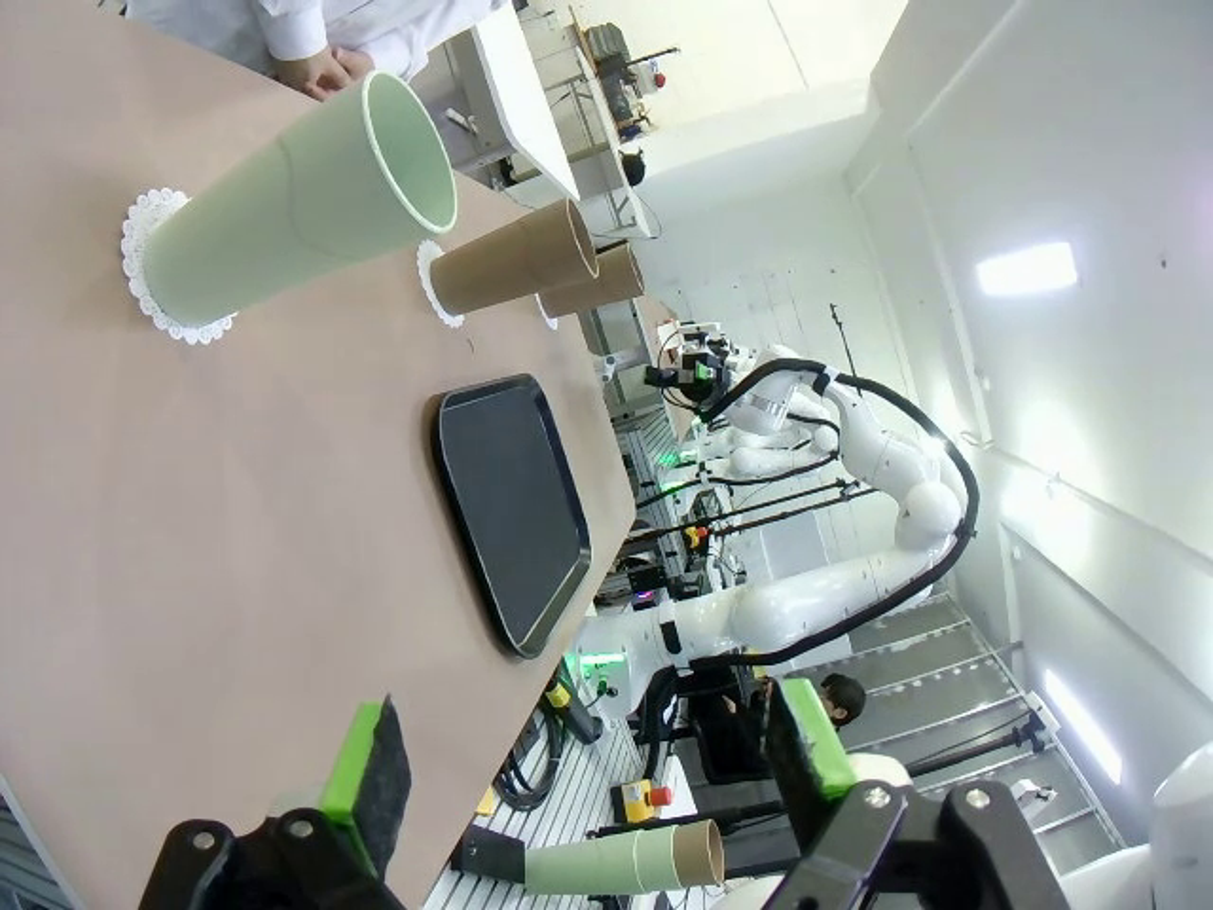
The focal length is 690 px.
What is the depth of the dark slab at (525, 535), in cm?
76.7
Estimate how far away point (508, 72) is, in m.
1.241
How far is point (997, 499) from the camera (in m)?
3.819
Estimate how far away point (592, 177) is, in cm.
434.2
